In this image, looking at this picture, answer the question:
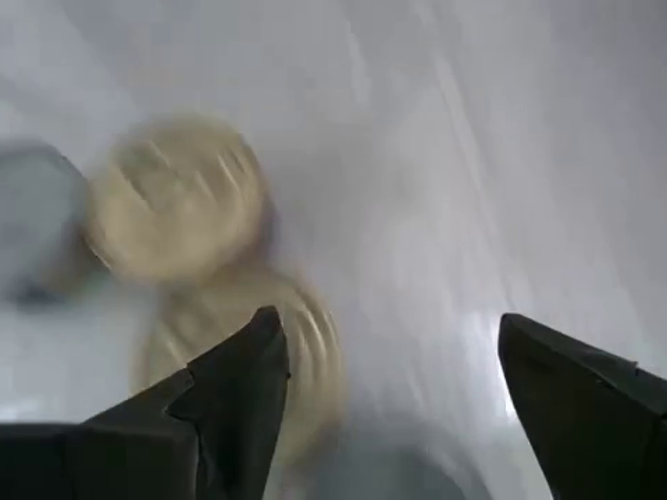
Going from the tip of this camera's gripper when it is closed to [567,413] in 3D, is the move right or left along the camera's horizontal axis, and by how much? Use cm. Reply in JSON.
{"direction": "right", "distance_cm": 2.5}

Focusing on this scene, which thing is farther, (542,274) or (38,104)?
(38,104)

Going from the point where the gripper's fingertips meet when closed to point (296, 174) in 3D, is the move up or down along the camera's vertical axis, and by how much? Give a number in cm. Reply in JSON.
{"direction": "up", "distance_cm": 6.4}

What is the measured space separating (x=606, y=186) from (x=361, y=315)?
0.15 metres

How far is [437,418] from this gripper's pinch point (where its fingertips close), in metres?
0.12

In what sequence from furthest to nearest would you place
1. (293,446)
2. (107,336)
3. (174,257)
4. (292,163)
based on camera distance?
(292,163), (107,336), (174,257), (293,446)

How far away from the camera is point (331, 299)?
0.24 metres

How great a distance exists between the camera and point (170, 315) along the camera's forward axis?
0.644ft

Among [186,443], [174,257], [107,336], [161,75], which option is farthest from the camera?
[161,75]

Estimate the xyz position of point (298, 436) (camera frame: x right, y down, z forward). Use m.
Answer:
(-0.013, 0.070, 0.168)

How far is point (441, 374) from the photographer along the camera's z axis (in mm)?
215

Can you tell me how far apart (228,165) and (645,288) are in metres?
0.22

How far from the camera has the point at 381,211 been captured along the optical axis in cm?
25.4

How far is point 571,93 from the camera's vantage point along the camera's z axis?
269mm

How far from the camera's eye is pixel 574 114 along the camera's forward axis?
263mm

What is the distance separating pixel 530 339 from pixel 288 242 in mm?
179

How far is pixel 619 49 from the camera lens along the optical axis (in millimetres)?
278

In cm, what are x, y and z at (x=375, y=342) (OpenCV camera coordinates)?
(2.2, 4.7, 22.5)

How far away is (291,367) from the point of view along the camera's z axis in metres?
0.18

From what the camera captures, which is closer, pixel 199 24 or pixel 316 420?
pixel 316 420

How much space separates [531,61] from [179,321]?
0.861 ft

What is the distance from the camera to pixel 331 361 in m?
0.18

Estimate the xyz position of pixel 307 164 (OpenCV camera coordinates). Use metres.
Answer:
(-0.015, -0.052, 0.272)

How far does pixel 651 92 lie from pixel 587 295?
0.14 m

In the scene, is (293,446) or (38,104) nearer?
(293,446)

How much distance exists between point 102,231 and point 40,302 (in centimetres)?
7.6

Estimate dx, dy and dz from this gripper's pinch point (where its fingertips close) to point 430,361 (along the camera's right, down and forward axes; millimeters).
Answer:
(32, 36, 109)
